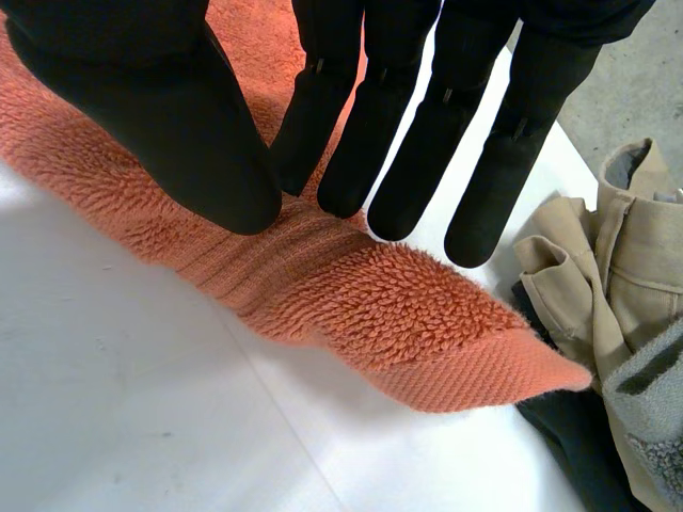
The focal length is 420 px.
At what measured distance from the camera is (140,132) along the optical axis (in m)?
0.060

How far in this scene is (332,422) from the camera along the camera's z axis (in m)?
0.148

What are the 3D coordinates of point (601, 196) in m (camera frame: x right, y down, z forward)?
(0.138, -0.029, 0.219)

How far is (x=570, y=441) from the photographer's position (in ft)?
0.674

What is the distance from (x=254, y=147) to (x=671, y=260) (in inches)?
7.52

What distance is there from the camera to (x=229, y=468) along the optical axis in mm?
121

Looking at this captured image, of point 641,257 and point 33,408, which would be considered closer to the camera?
point 33,408

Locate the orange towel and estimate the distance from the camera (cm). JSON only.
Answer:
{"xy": [407, 309], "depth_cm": 11.6}

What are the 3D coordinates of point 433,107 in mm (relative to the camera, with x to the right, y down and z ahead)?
(29, -43, 125)

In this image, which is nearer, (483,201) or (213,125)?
(213,125)

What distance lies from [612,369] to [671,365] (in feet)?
0.085

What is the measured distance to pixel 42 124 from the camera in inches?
4.64

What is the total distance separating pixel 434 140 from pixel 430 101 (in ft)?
0.038

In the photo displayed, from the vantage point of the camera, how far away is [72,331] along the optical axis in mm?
110

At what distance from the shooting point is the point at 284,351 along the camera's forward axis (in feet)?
0.482

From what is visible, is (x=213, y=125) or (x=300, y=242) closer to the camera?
(x=213, y=125)

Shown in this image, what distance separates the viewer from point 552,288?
20.4 cm

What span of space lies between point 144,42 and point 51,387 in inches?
3.64
